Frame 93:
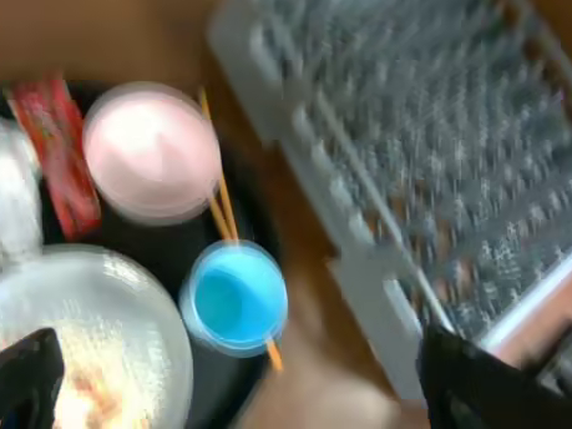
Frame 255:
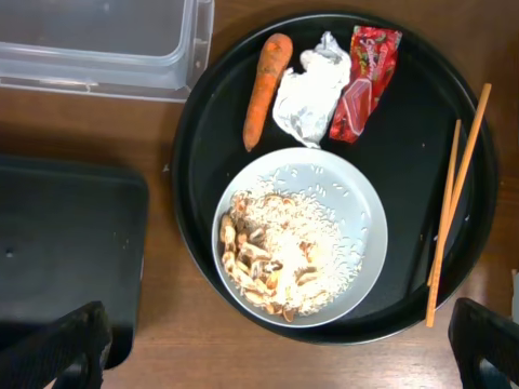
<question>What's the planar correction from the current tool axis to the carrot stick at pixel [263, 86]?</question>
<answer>0.020 m left and 0.013 m up to line up with the carrot stick at pixel [263, 86].</answer>
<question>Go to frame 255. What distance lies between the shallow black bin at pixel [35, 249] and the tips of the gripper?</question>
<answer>I estimate 0.356 m.</answer>
